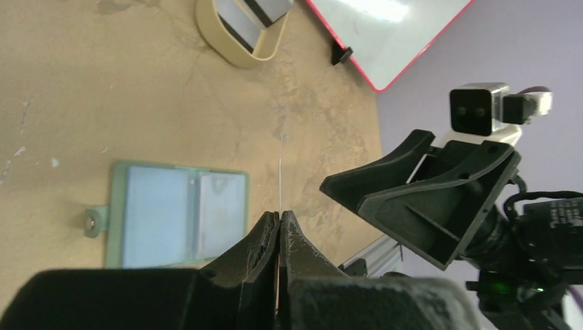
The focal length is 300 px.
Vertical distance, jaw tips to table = 19.5 centimetres
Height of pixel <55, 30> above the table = 0.0 centimetres
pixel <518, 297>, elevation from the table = 27.5 centimetres
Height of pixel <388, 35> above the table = 8.5 centimetres
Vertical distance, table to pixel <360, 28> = 5.8 centimetres
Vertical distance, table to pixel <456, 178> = 25.2 centimetres
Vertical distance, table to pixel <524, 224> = 28.4 centimetres
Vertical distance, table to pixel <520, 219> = 28.1 centimetres
